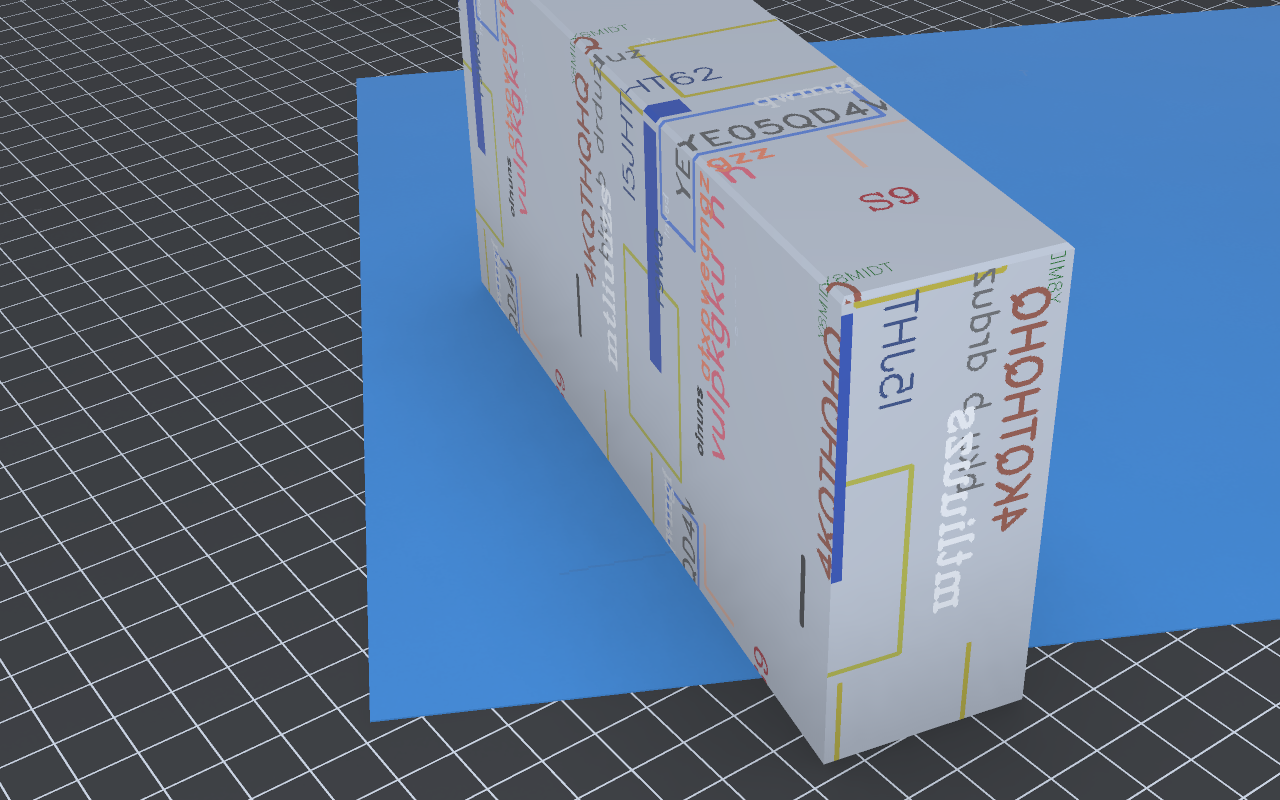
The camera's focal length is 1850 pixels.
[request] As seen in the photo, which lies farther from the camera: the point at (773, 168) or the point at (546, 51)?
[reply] the point at (546, 51)
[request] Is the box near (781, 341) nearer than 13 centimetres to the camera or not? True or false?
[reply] false
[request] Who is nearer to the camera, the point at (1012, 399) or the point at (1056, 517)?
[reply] the point at (1012, 399)
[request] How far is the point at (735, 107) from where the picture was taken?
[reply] approximately 29.4 centimetres
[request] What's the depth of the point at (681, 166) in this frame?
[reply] approximately 28.6 centimetres
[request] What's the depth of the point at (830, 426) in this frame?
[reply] approximately 25.6 centimetres
